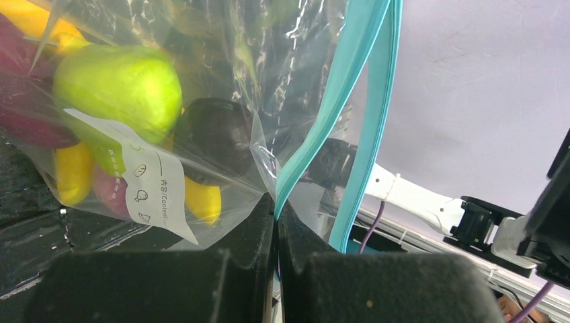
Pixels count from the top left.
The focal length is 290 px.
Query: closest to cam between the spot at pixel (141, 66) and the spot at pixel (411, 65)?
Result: spot at pixel (141, 66)
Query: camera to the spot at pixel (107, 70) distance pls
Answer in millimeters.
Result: 175
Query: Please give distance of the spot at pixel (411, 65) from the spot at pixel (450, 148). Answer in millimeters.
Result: 214
